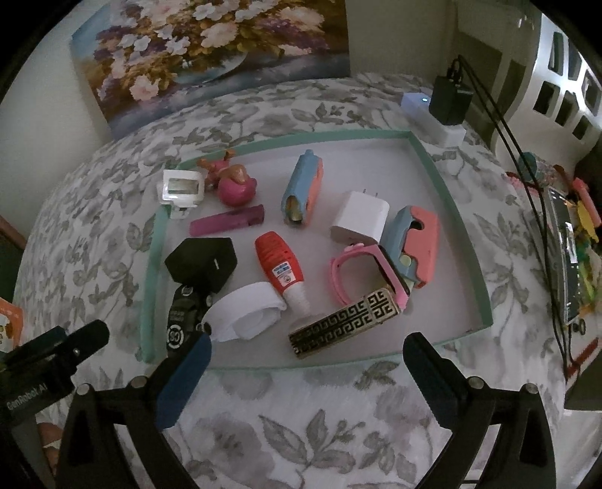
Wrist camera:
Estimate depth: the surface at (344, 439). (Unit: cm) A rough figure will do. The surface at (344, 439) sits about 14 centimeters away.
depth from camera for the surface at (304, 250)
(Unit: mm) Close to 203 millimeters.
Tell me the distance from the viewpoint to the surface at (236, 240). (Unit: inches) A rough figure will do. 8 inches from the camera.
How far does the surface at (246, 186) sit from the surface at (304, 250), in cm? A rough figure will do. Close to 8 centimeters.
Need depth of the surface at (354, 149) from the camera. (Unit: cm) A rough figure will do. 25 centimeters from the camera.
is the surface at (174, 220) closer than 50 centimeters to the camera yes
